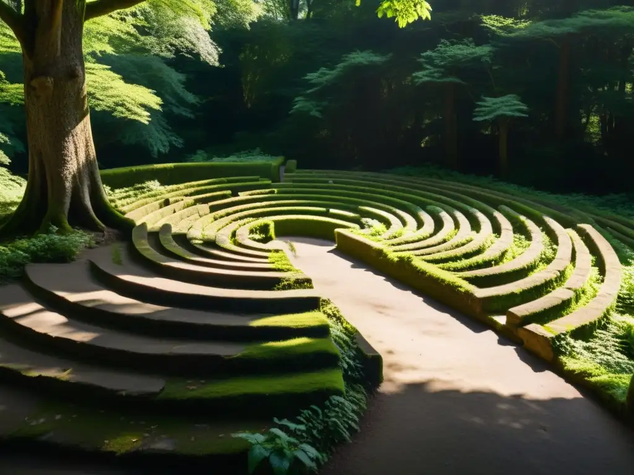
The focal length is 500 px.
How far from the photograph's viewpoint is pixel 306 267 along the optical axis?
12008mm

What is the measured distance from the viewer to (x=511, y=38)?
22.0m

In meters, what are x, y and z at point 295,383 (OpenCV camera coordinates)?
(-0.24, 1.61, 5.52)

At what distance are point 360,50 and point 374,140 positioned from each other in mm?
5038

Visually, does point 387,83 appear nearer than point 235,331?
No

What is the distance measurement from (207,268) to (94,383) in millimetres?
3603

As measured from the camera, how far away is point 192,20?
57.5 feet

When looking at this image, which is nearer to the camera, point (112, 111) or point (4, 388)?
point (4, 388)

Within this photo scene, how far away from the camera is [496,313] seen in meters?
8.93

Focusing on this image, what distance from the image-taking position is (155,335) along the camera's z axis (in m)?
6.42

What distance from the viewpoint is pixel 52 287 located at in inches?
301

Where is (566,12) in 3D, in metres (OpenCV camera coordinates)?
(11.47, -10.36, 22.94)

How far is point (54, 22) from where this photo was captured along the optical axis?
9805mm

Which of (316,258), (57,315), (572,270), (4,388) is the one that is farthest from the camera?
(316,258)

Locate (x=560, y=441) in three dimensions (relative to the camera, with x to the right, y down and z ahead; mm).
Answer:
(2614, 2195, 5375)

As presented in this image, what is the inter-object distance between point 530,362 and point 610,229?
366 inches

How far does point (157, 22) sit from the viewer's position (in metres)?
20.3

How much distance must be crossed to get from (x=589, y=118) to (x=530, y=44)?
4792mm

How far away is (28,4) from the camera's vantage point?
10.1 metres

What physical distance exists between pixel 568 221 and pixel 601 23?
31.2 ft

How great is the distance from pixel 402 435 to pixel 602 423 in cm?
248

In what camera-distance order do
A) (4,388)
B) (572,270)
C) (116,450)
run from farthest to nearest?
(572,270) → (4,388) → (116,450)

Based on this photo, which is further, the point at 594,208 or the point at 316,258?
the point at 594,208
